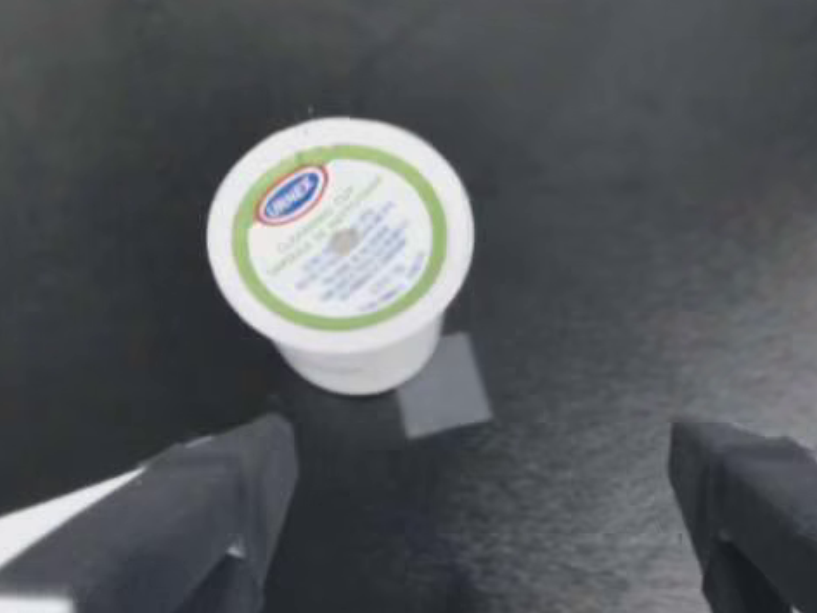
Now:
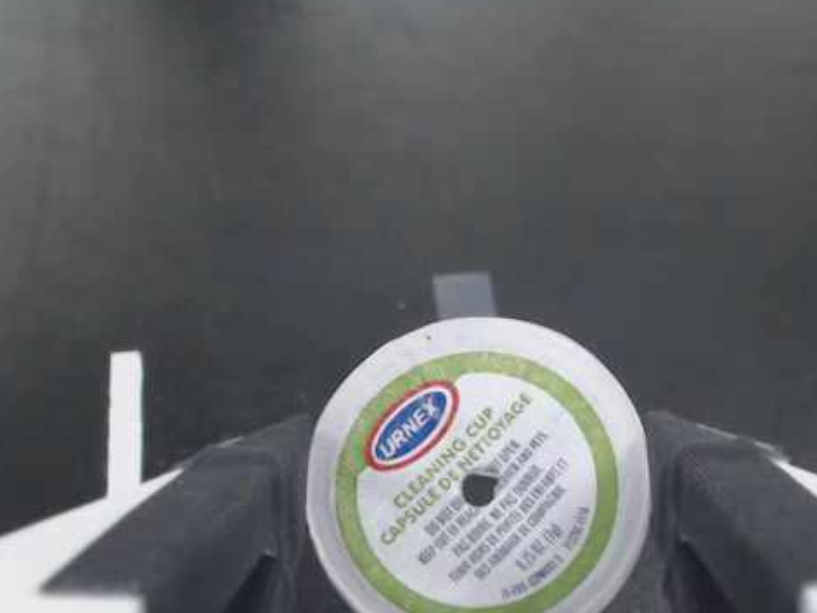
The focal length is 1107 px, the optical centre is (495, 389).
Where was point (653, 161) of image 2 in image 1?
out of view
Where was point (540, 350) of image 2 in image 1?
moved
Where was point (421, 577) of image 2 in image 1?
moved
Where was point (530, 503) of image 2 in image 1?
moved
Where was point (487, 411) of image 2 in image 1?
moved
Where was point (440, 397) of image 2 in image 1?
moved
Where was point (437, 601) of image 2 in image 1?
moved
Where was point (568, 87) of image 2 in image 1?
out of view
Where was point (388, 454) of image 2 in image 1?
moved
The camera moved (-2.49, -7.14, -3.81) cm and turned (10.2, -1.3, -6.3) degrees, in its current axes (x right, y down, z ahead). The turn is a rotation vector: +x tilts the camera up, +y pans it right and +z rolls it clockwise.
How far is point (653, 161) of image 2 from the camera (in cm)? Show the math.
In image 1: out of view, so can't triangulate
Depth by eye ~ 38.8 cm
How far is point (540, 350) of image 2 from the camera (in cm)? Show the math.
In image 1: it moved, so can't triangulate
Depth by eye ~ 13.2 cm
